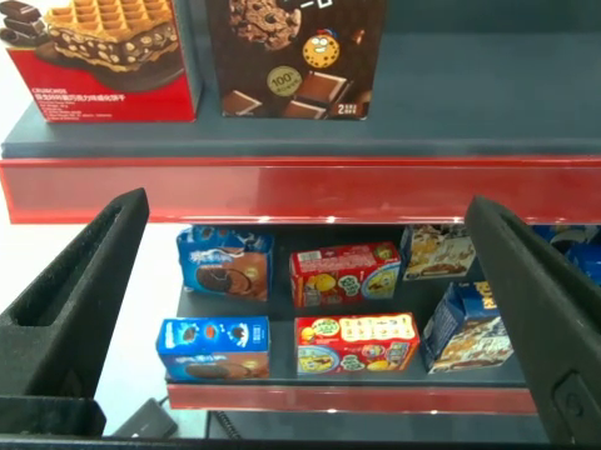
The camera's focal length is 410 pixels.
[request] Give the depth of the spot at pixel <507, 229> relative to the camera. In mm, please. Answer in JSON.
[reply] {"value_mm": 112}
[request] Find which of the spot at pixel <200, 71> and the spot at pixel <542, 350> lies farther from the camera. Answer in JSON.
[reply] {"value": "spot at pixel <200, 71>"}
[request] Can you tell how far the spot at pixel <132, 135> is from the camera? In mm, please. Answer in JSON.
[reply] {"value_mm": 237}
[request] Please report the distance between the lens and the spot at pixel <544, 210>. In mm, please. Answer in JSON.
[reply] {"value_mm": 250}
